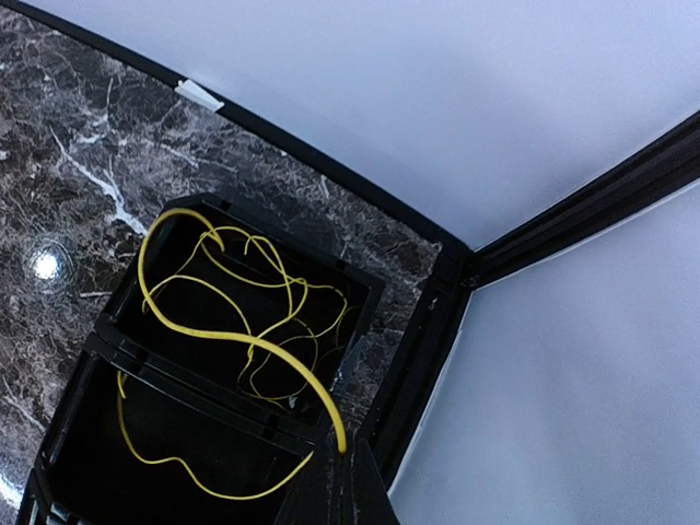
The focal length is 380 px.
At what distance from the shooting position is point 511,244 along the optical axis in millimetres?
344

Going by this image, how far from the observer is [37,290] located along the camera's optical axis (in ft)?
0.824

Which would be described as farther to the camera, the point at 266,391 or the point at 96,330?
the point at 266,391

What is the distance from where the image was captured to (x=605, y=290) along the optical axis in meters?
0.229

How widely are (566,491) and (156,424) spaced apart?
28.8 centimetres

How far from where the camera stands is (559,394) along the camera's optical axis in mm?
221

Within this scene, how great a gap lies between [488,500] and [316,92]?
0.371 m

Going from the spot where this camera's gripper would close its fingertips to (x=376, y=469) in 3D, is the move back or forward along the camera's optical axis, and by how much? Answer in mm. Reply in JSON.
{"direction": "back", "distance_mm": 19}

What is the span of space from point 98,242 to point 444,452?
1.180 feet

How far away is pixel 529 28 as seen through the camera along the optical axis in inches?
7.56

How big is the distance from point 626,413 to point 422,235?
281 millimetres

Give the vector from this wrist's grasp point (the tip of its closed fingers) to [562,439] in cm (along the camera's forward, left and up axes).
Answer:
(10.0, -14.3, -6.1)

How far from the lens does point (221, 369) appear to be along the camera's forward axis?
280mm

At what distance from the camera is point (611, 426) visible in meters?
0.164

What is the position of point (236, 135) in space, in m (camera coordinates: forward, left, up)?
(0.354, 0.104, 0.129)

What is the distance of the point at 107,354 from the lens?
0.649 ft

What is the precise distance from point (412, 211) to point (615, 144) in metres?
0.229

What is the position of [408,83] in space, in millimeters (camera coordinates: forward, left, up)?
(278, -56, 146)

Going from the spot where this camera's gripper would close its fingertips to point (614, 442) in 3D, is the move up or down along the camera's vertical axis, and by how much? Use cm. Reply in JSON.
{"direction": "down", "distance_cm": 4.9}

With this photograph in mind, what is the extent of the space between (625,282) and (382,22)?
25.9 centimetres

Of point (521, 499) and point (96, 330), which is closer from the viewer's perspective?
point (521, 499)

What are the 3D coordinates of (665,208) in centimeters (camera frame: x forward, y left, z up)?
(19.9, -23.7, 4.0)

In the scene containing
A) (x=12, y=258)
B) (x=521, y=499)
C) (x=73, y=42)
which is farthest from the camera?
(x=73, y=42)

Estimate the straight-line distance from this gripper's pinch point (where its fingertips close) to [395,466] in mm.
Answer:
292

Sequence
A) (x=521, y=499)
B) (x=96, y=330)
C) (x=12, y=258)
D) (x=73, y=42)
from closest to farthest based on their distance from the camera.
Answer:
(x=521, y=499), (x=96, y=330), (x=12, y=258), (x=73, y=42)

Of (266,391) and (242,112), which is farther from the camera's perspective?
(242,112)

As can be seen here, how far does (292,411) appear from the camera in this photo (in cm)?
28.0
